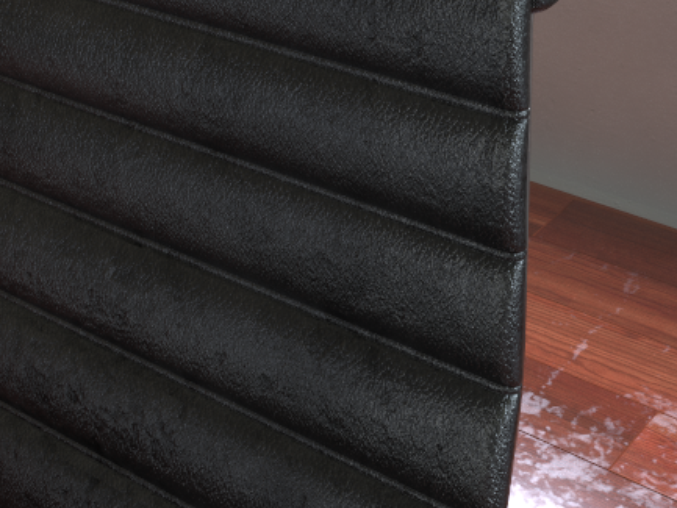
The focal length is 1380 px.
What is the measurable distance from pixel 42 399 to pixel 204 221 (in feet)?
0.43

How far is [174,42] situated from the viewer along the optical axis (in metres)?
0.55

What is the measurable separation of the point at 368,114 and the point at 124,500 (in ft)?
0.72

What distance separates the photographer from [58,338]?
628mm

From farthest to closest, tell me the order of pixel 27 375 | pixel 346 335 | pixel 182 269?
pixel 27 375
pixel 182 269
pixel 346 335

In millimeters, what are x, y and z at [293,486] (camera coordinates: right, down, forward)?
(-19, 92, 567)

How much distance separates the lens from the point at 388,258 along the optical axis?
0.52m

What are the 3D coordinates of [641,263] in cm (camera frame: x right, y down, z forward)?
(45, 1, 219)

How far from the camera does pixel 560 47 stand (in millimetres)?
2318

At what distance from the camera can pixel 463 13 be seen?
468 mm

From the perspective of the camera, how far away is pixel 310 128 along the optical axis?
0.52 meters

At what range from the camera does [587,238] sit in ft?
7.36

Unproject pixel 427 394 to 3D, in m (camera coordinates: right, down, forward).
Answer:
(0.03, 0.05, 0.53)

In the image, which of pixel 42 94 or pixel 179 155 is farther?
pixel 42 94

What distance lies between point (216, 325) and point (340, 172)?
10 cm

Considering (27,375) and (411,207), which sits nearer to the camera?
(411,207)

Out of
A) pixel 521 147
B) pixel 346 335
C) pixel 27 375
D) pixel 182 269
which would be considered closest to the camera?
pixel 521 147

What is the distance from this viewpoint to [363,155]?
0.51 meters

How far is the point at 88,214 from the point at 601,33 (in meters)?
1.77

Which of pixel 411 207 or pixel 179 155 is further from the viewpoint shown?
pixel 179 155

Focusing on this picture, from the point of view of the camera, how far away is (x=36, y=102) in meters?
0.61

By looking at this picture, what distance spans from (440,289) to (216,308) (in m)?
0.11
